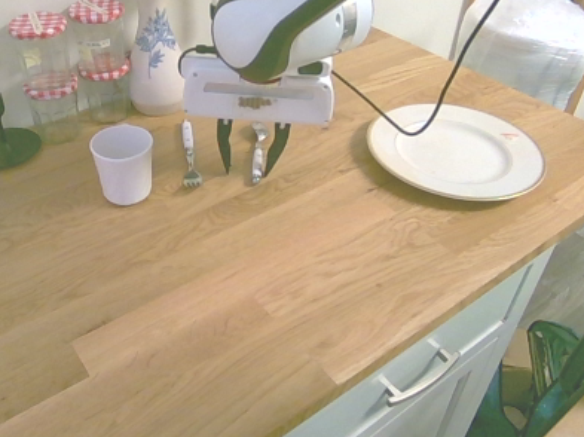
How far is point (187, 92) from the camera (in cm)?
76.0
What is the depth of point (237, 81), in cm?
74.5
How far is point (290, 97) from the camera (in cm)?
75.3
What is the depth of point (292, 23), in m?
0.52
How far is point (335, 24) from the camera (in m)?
0.58
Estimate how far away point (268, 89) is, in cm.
75.2
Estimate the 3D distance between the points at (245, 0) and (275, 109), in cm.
23.9
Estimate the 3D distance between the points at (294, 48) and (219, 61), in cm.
20.1
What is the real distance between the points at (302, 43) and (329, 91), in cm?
18.6
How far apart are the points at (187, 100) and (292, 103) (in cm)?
13.6
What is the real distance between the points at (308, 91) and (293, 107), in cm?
2.9
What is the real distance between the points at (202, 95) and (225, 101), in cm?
3.0
